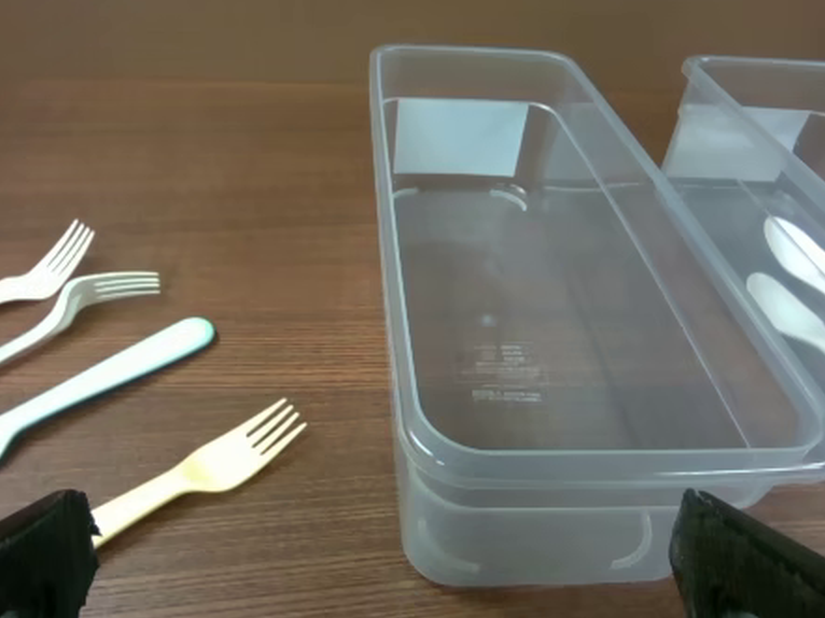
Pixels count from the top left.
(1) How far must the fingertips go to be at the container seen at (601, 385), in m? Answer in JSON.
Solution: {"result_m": 0.246}
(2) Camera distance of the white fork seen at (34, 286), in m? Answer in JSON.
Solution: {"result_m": 0.337}
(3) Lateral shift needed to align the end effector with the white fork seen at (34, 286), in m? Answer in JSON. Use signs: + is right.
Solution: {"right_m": -0.198}
